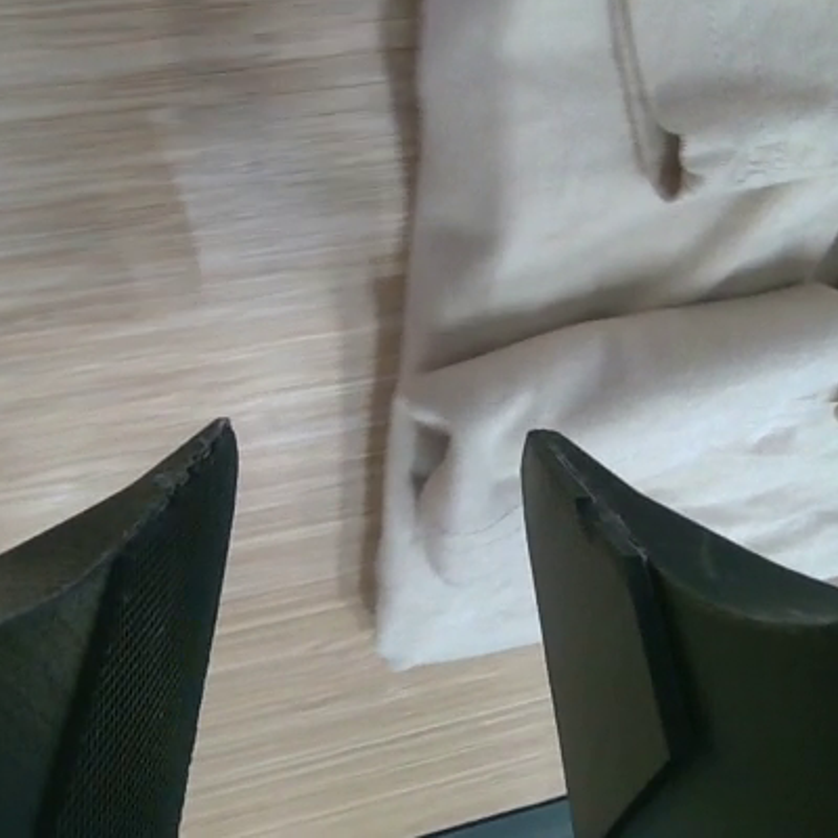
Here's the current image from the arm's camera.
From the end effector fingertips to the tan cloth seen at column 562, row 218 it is sixty-two millimetres.
